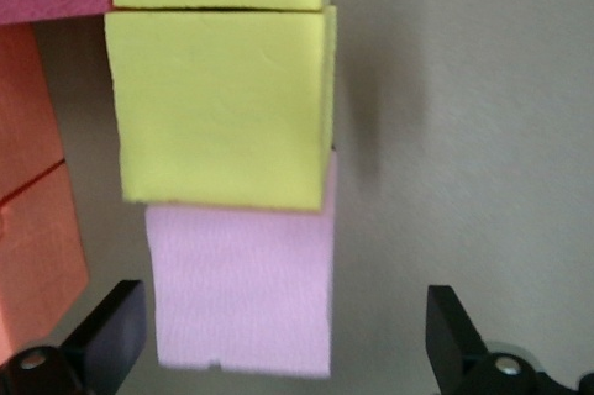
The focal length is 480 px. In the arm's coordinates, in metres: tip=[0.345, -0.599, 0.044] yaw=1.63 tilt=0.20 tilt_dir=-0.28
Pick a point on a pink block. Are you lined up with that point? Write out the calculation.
Pink block: pixel (241, 286)
Spot straight below the gripper: (287, 307)
Error right in the image ≈ -0.016 m
Error up in the image ≈ 0.008 m
Image right, in the arm's axes = (cos(yaw), sin(yaw)) = (cos(1.63), sin(1.63)) = (-0.059, 0.998)
Image up, in the arm's axes = (-sin(yaw), cos(yaw)) = (-0.998, -0.059)
Move = error right × image right + error up × image up = -0.016 × (-0.059, 0.998) + 0.008 × (-0.998, -0.059) = (-0.007, -0.016) m
Target = tip + move = (0.345, -0.599) + (-0.007, -0.016) = (0.338, -0.615) m
Length of the move = √((-0.007)² + (-0.016)²) = 0.017 m
Lined up (within 0.02 m)? 0.017 < 0.02, so yes
